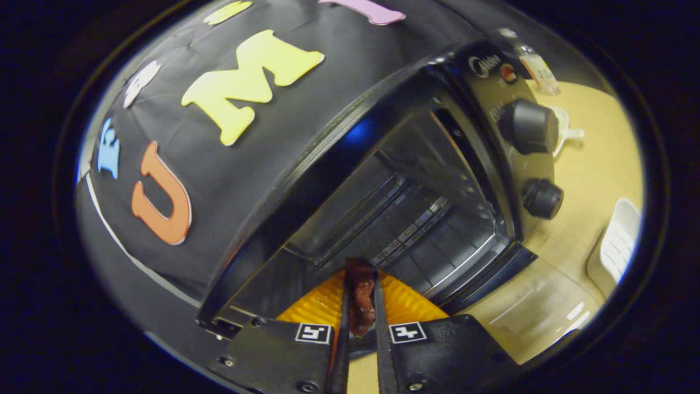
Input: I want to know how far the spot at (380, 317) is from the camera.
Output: 2.9 inches.
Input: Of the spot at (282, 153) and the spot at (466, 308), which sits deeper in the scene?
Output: The spot at (282, 153).
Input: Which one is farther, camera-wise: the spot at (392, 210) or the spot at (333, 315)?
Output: The spot at (392, 210).
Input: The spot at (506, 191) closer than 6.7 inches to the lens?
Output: Yes.
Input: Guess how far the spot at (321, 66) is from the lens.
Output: 14.7 inches.
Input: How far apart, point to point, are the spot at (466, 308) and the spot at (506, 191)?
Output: 5.2 inches.
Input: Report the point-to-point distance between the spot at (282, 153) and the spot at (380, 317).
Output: 17.0 inches.
